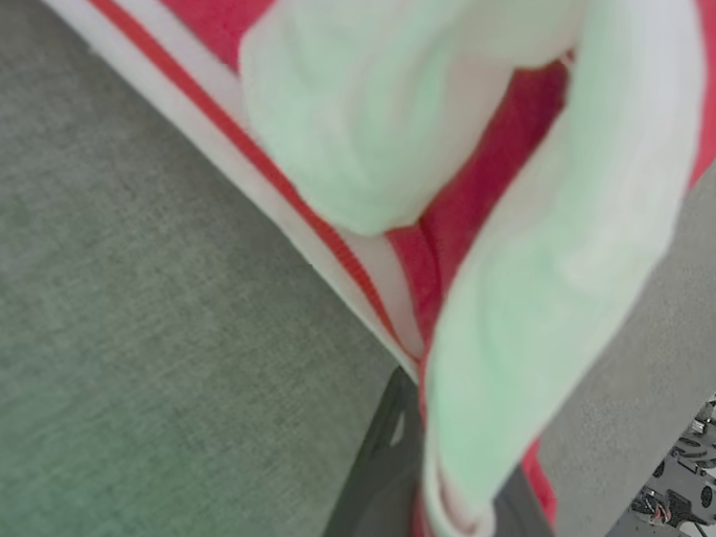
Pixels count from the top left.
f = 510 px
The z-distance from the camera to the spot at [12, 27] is 10.0 centimeters.
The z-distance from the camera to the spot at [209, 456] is 10.9 centimeters.
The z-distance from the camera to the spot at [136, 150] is 10.6 centimeters.
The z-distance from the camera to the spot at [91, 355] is 10.1 centimeters.
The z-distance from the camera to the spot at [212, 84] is 9.7 centimeters.
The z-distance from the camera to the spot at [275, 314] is 11.5 centimeters.
